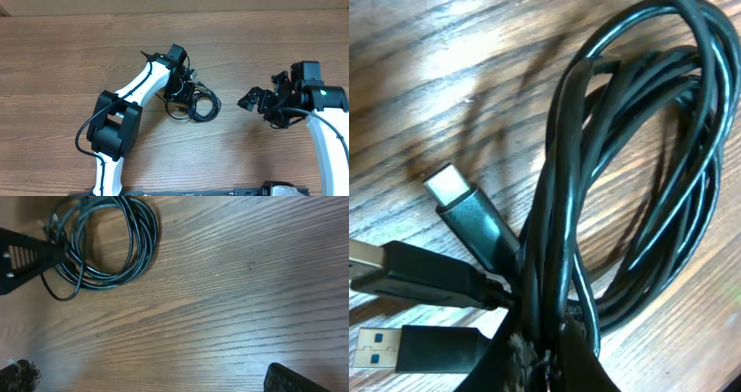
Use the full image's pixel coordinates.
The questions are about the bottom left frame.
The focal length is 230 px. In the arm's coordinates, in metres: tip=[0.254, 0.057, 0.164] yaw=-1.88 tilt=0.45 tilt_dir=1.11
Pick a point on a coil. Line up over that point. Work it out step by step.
Coil: at (114, 236)
Where the gripper would land: (227, 269)
Error right in the image ≈ -0.143 m
Error up in the image ≈ 0.025 m
Image right, in the arm's axes = (cos(yaw), sin(yaw)) = (cos(-1.88), sin(-1.88)) = (-0.304, -0.953)
Image up, in the arm's axes = (-sin(yaw), cos(yaw)) = (0.953, -0.304)
Move = error right * image right + error up * image up = -0.143 * (-0.304, -0.953) + 0.025 * (0.953, -0.304) = (0.067, 0.129) m
Goal = tip + move = (0.254, 0.057) + (0.067, 0.129) = (0.321, 0.186) m
Distance to move = sqrt(0.067^2 + 0.129^2) = 0.145 m
Lined up already (within 0.02 m)? 0.145 >= 0.02, so no
